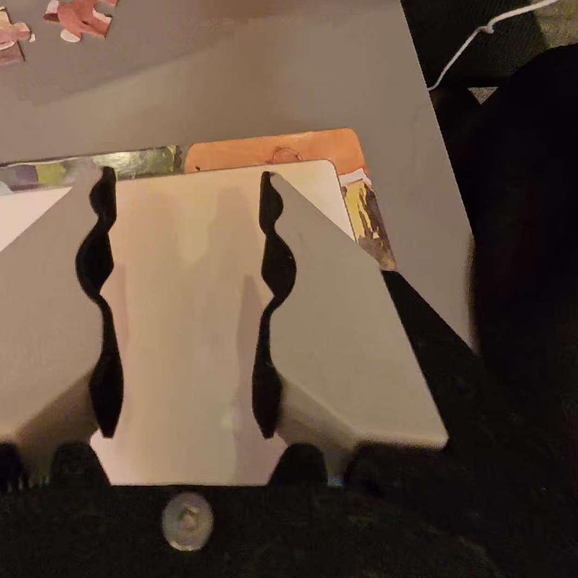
Q1. Depth to the spot at (482,411), please. (Unit: centimetres) Number only.
A1. 7.7

Q2. How distant is the spot at (406,207) from the spot at (53,31) (centimetres)? Number only.
A2. 19.2

Q3. distance from the spot at (160,57) to the spot at (346,188) (centimetres)? Number only.
A3. 11.1

